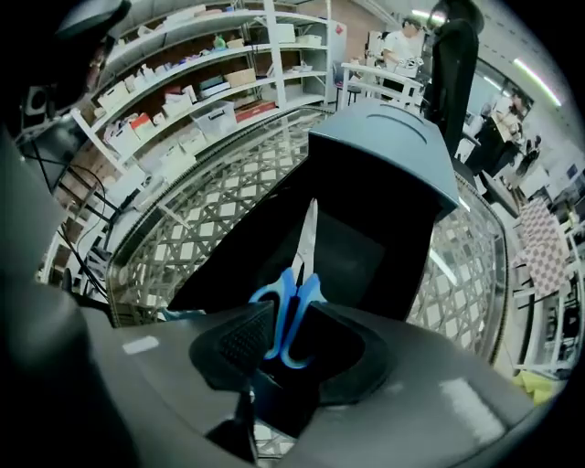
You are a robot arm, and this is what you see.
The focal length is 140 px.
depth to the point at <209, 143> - 118 cm
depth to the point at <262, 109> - 135 cm
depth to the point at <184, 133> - 119 cm
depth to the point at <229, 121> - 112 cm
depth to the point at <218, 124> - 108 cm
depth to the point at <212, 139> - 117 cm
